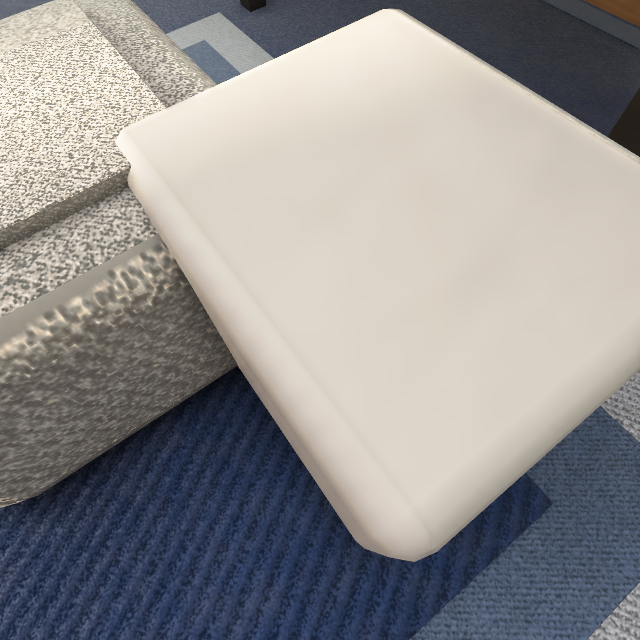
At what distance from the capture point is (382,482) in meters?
0.26

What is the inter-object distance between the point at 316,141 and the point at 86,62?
309 millimetres

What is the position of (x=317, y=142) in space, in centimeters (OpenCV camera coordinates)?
(-0.2, -16.8, 39.6)

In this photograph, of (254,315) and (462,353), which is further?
(254,315)

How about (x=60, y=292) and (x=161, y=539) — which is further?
(x=161, y=539)

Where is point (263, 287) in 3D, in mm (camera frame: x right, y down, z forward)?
(-44, -25, 323)

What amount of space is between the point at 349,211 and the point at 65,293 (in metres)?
0.26

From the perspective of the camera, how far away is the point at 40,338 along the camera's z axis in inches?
14.67

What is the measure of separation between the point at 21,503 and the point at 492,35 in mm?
1399

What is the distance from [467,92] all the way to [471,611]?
1.932ft

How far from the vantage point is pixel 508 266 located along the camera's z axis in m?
0.32

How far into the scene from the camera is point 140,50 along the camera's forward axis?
52.5 centimetres

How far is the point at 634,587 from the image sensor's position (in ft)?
1.67

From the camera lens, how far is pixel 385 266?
327 millimetres

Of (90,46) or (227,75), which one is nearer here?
(90,46)

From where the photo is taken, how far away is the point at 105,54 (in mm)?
490

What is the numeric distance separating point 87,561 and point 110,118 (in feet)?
1.78

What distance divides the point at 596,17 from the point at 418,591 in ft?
4.56

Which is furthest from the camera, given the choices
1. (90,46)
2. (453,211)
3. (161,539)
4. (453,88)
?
(161,539)

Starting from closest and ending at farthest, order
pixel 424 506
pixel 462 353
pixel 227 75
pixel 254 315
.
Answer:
1. pixel 424 506
2. pixel 462 353
3. pixel 254 315
4. pixel 227 75

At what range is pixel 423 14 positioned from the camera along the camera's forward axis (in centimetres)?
113.6

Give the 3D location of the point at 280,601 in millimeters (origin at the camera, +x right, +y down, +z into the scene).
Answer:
(-49, 347, 516)

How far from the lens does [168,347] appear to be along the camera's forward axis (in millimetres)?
486
